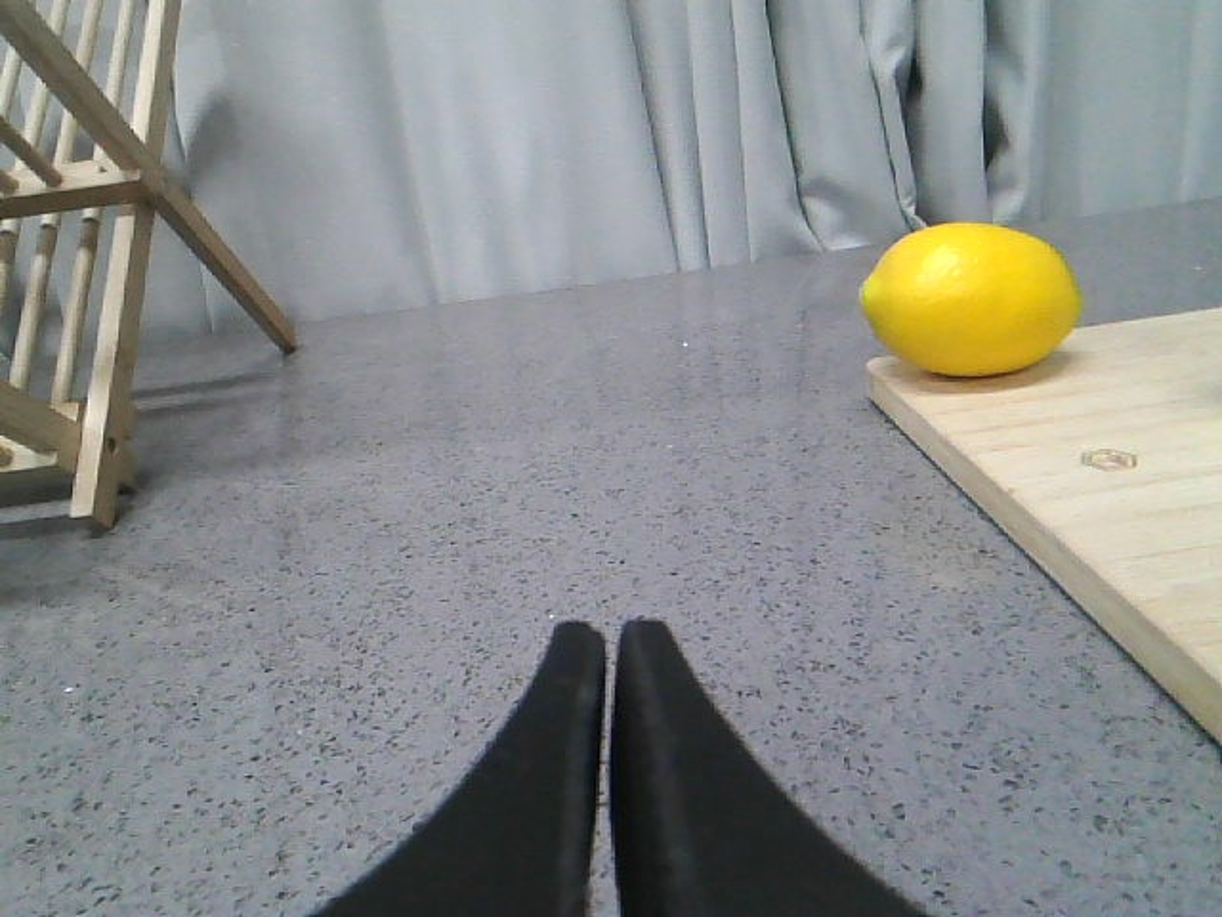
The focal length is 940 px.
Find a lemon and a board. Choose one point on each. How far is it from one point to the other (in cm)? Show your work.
Lemon: at (970, 297), depth ≈ 36.9 cm
Board: at (1089, 478), depth ≈ 31.1 cm
Offset across the image ≈ 6.9 cm
Depth offset = 36.9 − 31.1 = 5.8 cm
Distance = √(offset across the image² + depth offset²) = √(6.9² + 5.8²) = 9.0 cm
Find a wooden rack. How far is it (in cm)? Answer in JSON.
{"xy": [86, 247], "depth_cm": 49.8}
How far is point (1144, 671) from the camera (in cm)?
24.7
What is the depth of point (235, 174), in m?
0.712
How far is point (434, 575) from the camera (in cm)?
34.5
